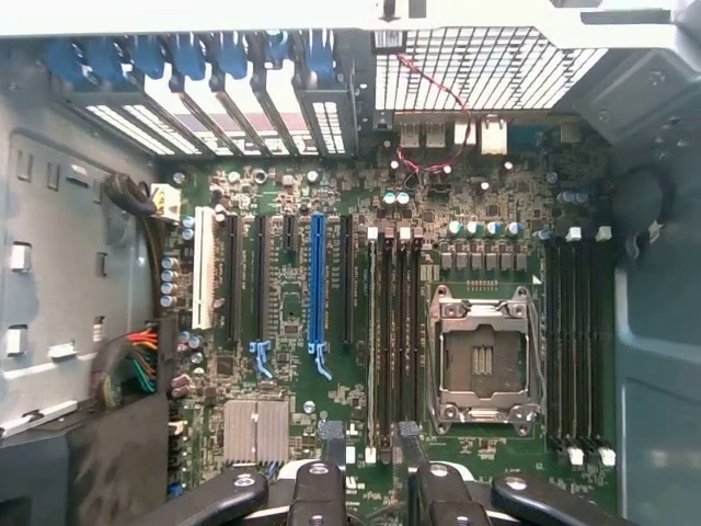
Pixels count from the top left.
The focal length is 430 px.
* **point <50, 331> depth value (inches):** 8.6
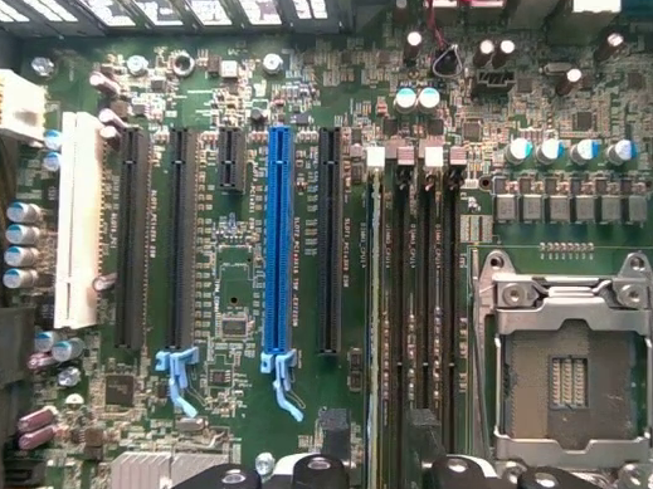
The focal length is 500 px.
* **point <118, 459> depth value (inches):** 8.0
